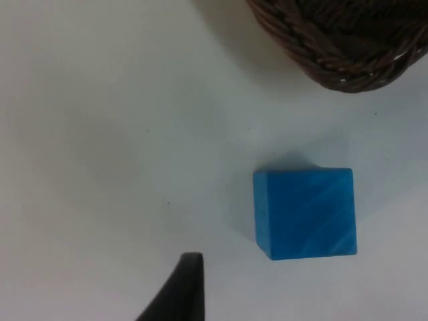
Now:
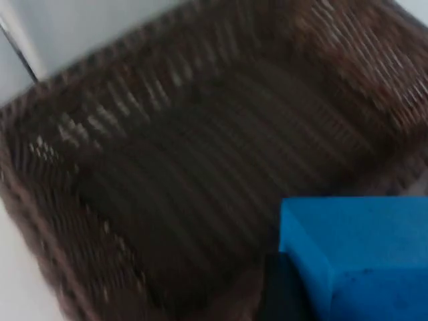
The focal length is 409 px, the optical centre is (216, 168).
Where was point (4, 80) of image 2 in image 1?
out of view
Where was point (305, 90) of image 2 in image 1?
out of view
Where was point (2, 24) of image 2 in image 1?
out of view
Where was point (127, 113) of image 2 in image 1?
out of view
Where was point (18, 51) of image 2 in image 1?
out of view
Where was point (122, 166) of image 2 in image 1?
out of view
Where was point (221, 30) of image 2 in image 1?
out of view
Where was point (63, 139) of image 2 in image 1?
out of view
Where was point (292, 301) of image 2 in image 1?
on the gripper
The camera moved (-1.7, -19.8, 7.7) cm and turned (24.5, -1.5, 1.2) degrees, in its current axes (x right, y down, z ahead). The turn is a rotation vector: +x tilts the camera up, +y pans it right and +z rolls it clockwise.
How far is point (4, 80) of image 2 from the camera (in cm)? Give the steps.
Match in image 1: out of view, so can't triangulate
Depth ~ 29.5 cm
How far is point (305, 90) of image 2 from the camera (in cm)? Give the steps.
Match in image 1: out of view, so can't triangulate
Depth ~ 32.6 cm
